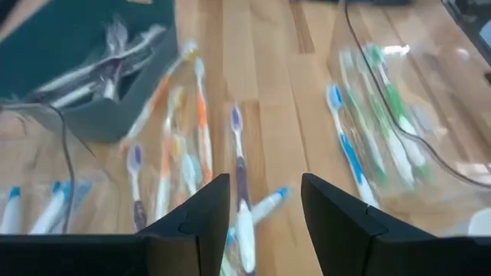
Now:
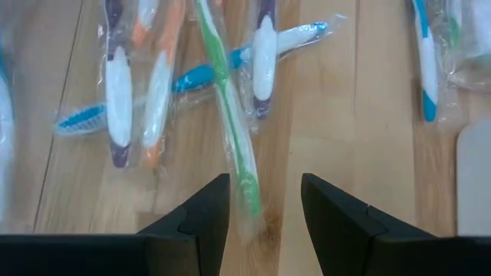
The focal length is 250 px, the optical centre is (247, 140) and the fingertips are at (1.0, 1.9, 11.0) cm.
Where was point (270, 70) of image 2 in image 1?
[250, 246]
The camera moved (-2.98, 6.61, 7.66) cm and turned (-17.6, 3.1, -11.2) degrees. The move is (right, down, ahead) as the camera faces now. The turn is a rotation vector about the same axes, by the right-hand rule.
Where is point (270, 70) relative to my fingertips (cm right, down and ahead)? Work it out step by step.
Same point in image 1: (250, 246)
Lens distortion: small
Without the rotation = (250, 246) rotated by (17.6, -3.1, 11.2) degrees = (225, 162)
Shift in y = 162 - 70 = 92 px
Pixels from centre = 162 - 140 = 22 px
Depth = (focal length * move down - pixels from centre * move ahead) / shift = (250 * 6.61 - 22 * 7.66) / 92 = (1652.5 - 168.52) / 92 = 1483.98 / 92 = 16.1 cm
Right of the camera = (x - centre x) * depth / focal length = (270 - 247) * 16.1 / 250 = 1.5 cm
Down from the camera = (y - centre y) * depth / focal length = (70 - 140) * 16.1 / 250 = -4.5 cm
Offset = (right, down, depth) - fingertips = (1.5, -4.5, 16.1) - (1.0, 1.9, 11.0) = (0.5, -6.4, 5.1) cm
Between the fingers? no
